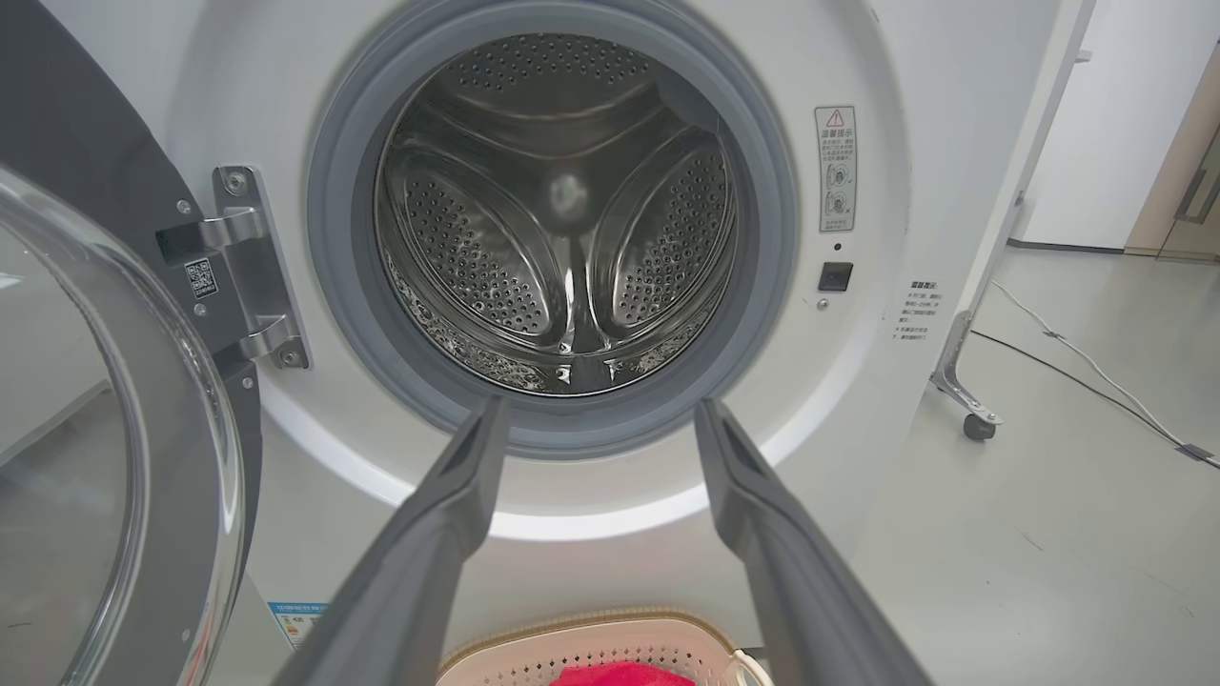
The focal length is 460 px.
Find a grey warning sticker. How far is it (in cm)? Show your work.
Pixel: (836, 117)
Opposite edges: (835, 107), (840, 231)
Size in pixels = √((840 − 835)² + (231 − 107)²) = 124 px
Actual size ≈ 7.2 cm
Distance from the camera = focal length × actual size / size in pixels = 460 × 7.2 / 124 = 26.7 cm
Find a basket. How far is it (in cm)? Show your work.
Pixel: (667, 639)
Opposite edges: (462, 647), (736, 647)
Size in pixels = 736 − 462 = 274 px
Actual size ≈ 22.4 cm
Distance from the camera = focal length × actual size / size in pixels = 460 × 22.4 / 274 = 37.6 cm
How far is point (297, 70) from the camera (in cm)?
23.5
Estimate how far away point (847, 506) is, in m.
0.379
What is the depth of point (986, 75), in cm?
23.2
